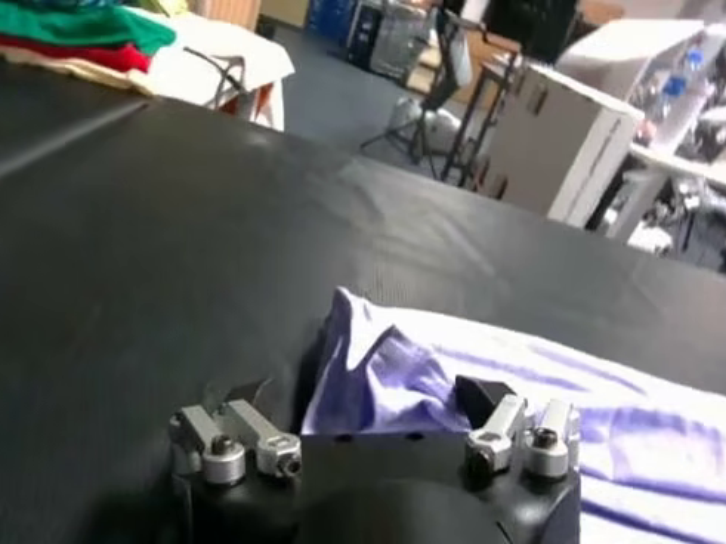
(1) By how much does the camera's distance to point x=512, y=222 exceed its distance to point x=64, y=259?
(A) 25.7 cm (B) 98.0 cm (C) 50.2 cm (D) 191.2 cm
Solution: (A) 25.7 cm
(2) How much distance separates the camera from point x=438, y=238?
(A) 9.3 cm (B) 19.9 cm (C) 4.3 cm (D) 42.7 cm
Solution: (D) 42.7 cm
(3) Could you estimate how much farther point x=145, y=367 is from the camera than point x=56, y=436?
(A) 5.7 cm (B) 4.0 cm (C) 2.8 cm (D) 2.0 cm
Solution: (B) 4.0 cm
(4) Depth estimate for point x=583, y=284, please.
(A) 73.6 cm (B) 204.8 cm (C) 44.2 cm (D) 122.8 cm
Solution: (C) 44.2 cm
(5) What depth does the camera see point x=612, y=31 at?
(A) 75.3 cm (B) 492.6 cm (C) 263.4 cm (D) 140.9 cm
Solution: (C) 263.4 cm
